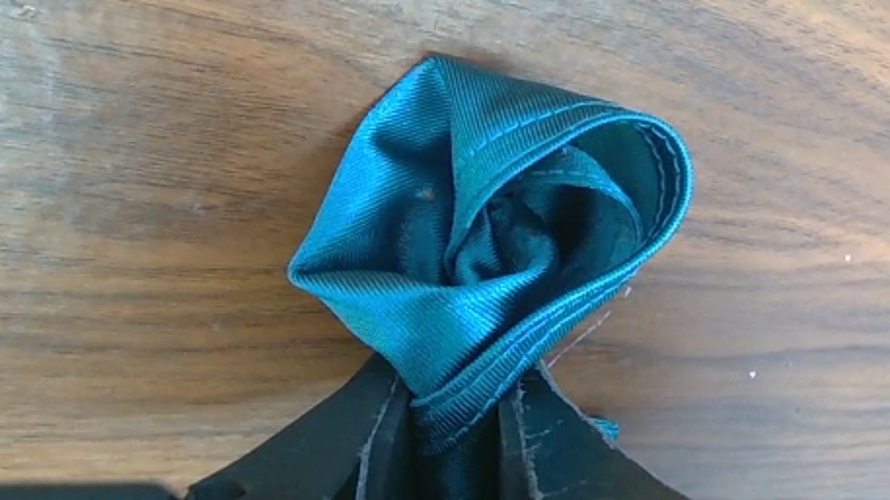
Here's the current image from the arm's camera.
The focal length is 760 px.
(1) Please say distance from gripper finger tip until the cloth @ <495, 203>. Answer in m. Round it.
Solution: 0.04 m.
